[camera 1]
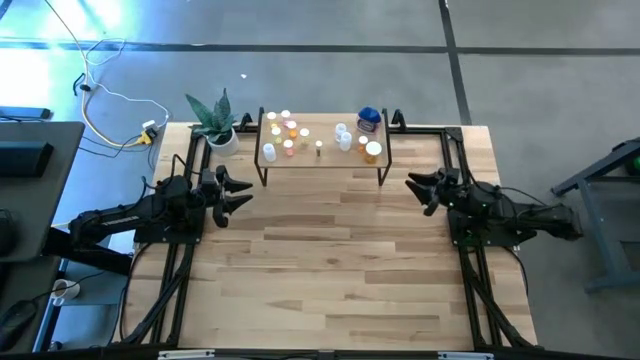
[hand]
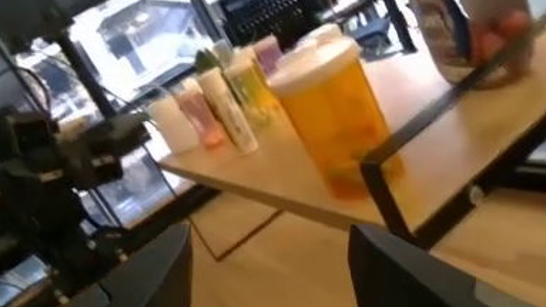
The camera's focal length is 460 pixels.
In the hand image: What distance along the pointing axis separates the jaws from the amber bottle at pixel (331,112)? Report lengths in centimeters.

roughly 10.8 cm

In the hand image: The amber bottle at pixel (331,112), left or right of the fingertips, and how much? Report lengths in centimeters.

right 3.3 cm

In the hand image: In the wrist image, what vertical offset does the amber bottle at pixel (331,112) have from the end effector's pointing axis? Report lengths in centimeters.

up 0.4 cm

